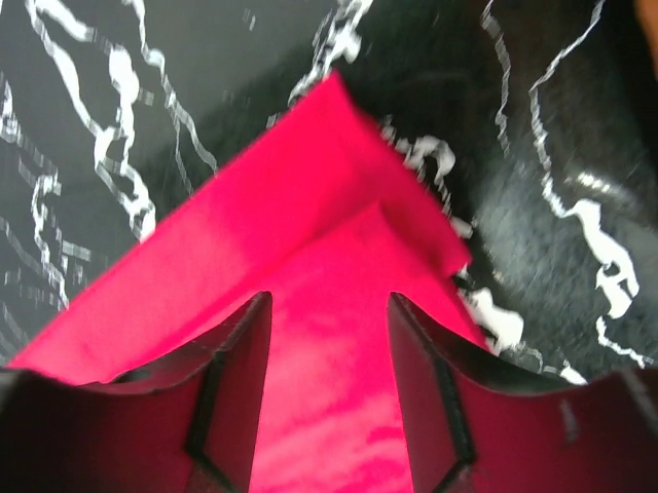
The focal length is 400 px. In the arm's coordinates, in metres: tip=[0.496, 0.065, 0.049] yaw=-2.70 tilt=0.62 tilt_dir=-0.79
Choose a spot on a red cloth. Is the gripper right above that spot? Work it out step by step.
Red cloth: pixel (319, 220)
Where the gripper would land: (346, 273)
Offset right in the image ≈ -0.012 m
Offset up in the image ≈ 0.023 m
Image right, in the arm's axes = (cos(yaw), sin(yaw)) = (cos(-2.70), sin(-2.70)) = (-0.904, -0.427)
Image up, in the arm's axes = (-sin(yaw), cos(yaw)) = (0.427, -0.904)
Move = offset right × image right + offset up × image up = -0.012 × (-0.904, -0.427) + 0.023 × (0.427, -0.904) = (0.021, -0.016) m
New position = tip + move = (0.496, 0.065) + (0.021, -0.016) = (0.517, 0.049) m
Length of the move = √(0.021² + (-0.016)²) = 0.026 m
Lined up (within 0.02 m)? 0.026 ≥ 0.02, so no
